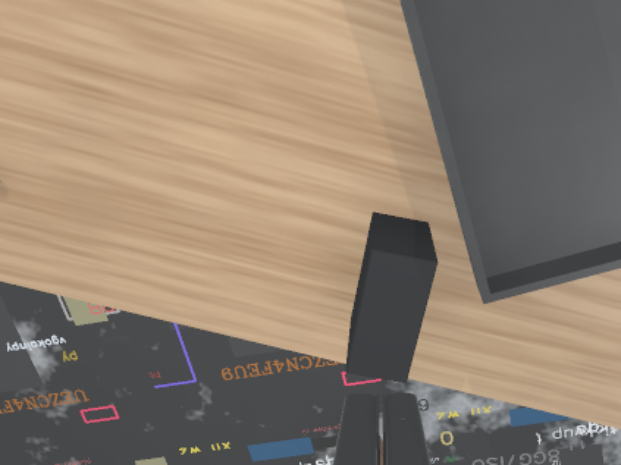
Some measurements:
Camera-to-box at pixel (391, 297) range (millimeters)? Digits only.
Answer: 229
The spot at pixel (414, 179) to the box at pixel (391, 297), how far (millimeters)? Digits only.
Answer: 63
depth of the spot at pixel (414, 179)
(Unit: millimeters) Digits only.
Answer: 261
